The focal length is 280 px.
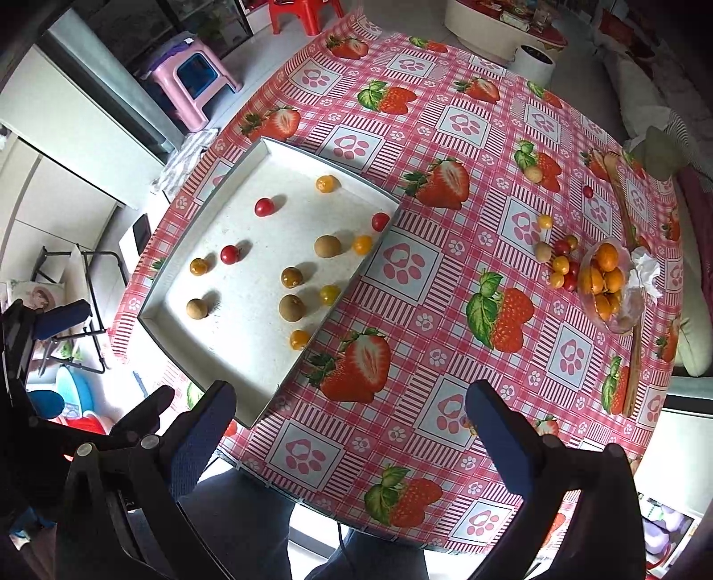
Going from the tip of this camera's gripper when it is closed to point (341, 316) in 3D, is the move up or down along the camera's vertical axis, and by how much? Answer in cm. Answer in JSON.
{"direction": "up", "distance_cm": 2.4}

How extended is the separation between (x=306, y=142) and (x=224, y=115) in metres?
1.157

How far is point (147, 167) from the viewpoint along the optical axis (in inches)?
36.65

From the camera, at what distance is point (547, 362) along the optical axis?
0.266 meters

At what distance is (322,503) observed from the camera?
26.2 cm

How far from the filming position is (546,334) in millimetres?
270

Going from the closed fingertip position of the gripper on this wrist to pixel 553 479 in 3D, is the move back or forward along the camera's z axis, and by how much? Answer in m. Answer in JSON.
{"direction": "back", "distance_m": 0.079}

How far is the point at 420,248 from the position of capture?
29.6 centimetres

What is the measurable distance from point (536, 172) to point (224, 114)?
1.401 m

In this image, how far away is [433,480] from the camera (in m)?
0.261

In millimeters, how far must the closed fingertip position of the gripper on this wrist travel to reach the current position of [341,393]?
165

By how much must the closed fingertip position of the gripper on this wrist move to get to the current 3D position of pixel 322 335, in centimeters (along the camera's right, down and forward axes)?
(-3.0, -0.3, 16.4)

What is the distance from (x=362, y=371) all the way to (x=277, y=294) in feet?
0.412

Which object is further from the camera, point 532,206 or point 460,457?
point 532,206

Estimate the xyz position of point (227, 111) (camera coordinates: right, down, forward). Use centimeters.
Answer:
(-61.7, -97.4, 103.5)

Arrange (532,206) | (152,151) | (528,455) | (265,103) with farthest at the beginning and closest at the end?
(152,151) → (265,103) → (532,206) → (528,455)

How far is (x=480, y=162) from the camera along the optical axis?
0.306 metres

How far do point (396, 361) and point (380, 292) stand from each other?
0.245ft

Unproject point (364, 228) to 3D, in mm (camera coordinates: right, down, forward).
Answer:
(17, -86, 304)

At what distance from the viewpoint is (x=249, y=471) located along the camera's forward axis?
0.274 metres

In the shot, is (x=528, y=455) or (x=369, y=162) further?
(x=369, y=162)

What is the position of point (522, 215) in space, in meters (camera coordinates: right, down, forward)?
(0.224, -0.116, 0.292)

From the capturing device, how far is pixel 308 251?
30.4 centimetres

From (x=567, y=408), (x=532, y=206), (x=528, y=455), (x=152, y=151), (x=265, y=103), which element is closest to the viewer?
(x=528, y=455)

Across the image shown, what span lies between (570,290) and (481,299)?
5.18 inches

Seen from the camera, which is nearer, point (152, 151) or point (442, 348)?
point (442, 348)

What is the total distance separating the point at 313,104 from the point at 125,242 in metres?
0.897
